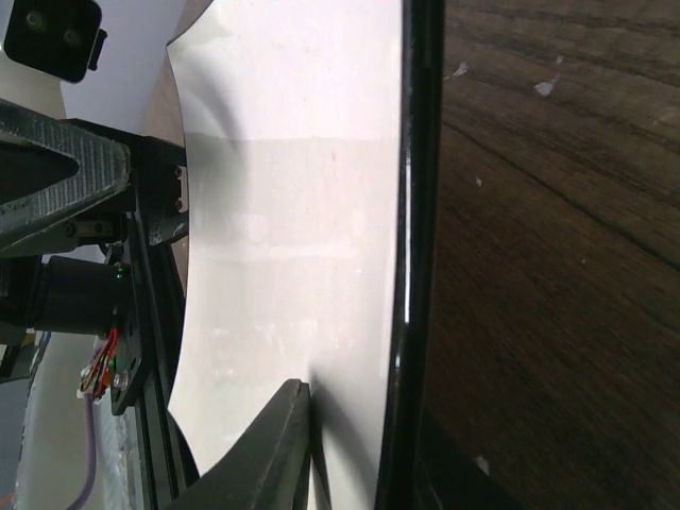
Prompt: Tell me the distance from the camera to the spot at (645, 444).
Response: I'd say 8.2 cm.

Prompt: Let me know the depth of the spot at (579, 375).
Response: I'd estimate 9.3 cm.

Prompt: Could you work out the distance between the spot at (490, 155) and the spot at (244, 133)?
Response: I'd say 9.5 cm.

Prompt: What's the straight distance from the spot at (579, 375) over to the spot at (423, 165)?
Response: It comes to 6.9 cm.

Prompt: What's the distance to the spot at (490, 155) from the camera position?
Response: Somewhere near 12.3 cm.

